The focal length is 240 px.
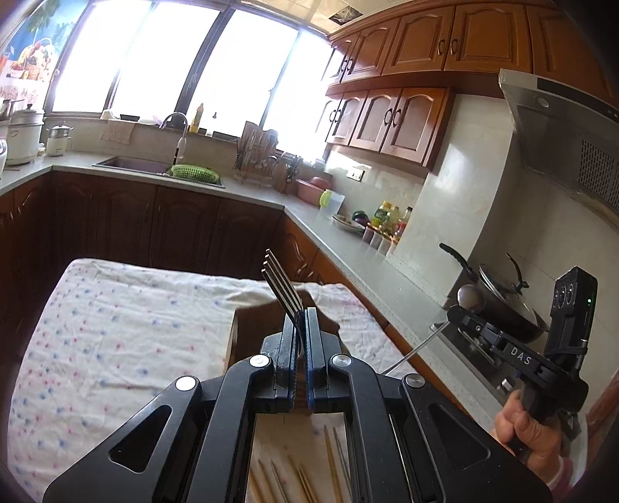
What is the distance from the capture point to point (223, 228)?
1258 mm

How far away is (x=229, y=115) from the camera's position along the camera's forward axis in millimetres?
1576

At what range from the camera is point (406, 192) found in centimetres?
123.6

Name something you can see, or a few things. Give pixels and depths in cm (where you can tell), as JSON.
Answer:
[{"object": "stove", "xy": [474, 349], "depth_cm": 51.7}, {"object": "white dotted cloth", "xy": [115, 329], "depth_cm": 29.9}, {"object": "metal fork", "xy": [282, 281]}]

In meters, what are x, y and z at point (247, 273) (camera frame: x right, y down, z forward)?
(-0.313, 0.118, 1.448)

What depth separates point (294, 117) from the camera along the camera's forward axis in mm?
1769

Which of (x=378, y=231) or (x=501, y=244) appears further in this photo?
(x=378, y=231)

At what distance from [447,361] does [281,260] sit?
95.2 centimetres

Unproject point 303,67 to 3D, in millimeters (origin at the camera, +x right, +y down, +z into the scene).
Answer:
(44, -1582, 1576)

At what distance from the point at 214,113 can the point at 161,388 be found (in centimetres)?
174.8

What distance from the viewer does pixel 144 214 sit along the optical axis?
1.045m

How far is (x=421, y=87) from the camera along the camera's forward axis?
833 mm

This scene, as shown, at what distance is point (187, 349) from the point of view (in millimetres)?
340

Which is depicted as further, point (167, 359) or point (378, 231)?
point (378, 231)

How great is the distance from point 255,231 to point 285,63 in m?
1.452

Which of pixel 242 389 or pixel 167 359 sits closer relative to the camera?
pixel 242 389

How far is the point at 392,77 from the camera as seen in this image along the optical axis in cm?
89.9

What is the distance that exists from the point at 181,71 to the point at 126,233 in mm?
1296
